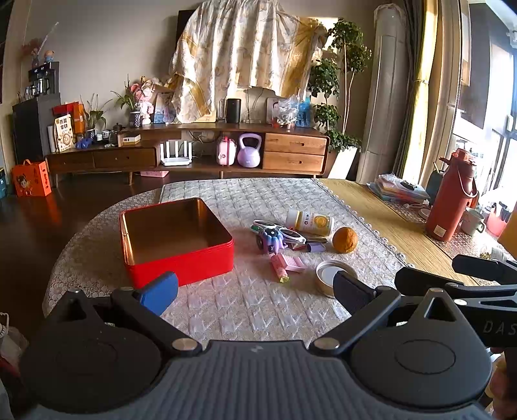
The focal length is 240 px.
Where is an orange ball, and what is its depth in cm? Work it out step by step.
Pixel: (345, 239)
Opposite edges: (345, 226), (345, 253)
Size in pixels = 253 − 226 = 27 px
Real size ≈ 5.3 cm
Distance = focal length × real size ÷ size in pixels = 240 × 5.3 ÷ 27 = 47.1 cm
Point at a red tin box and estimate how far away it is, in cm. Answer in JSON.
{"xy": [178, 236], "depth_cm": 49.0}
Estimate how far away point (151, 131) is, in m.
1.74
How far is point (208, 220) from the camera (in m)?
0.49
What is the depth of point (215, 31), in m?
1.48
